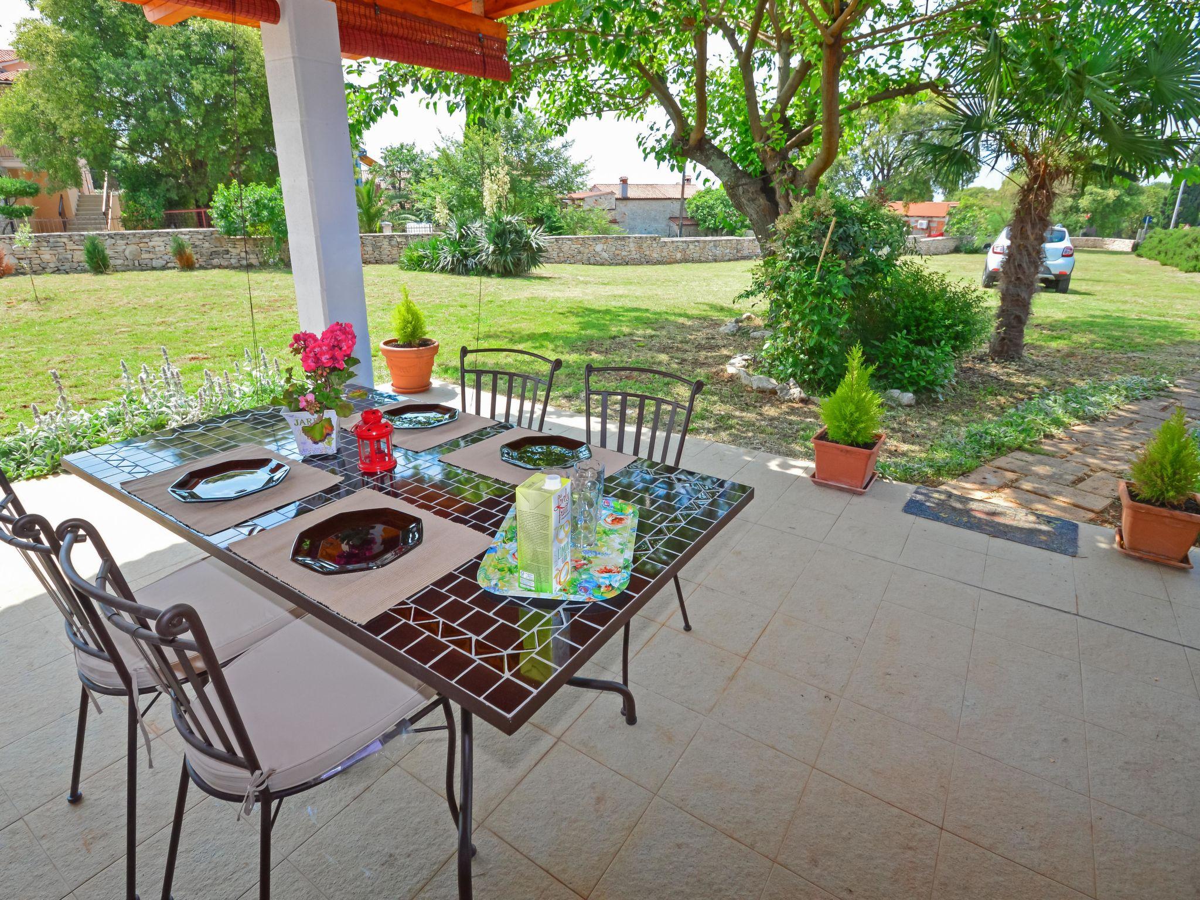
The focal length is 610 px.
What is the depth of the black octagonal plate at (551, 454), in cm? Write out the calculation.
Endpoints: (500, 455), (590, 449)
Actual size ≈ 28.7 cm
Size in pixels = √((590 − 500)² + (455 − 449)²) = 90 px
Depth = focal length × actual size ÷ size in pixels = 610 × 28.7 ÷ 90 = 194.5 cm
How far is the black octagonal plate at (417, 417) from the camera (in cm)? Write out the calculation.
Endpoints: (383, 416), (460, 413)
Actual size ≈ 28.2 cm
Size in pixels = √((460 − 383)² + (416 − 413)²) = 77 px
Depth = focal length × actual size ÷ size in pixels = 610 × 28.2 ÷ 77 = 223.4 cm
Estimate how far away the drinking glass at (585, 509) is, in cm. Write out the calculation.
Endpoints: (587, 459), (587, 547)
Actual size ≈ 20.1 cm
Size in pixels = 547 − 459 = 88 px
Depth = focal length × actual size ÷ size in pixels = 610 × 20.1 ÷ 88 = 139.3 cm
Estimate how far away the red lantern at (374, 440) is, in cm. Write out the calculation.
Endpoints: (371, 408), (380, 471)
Actual size ≈ 18.9 cm
Size in pixels = √((380 − 371)² + (471 − 408)²) = 64 px
Depth = focal length × actual size ÷ size in pixels = 610 × 18.9 ÷ 64 = 180.1 cm
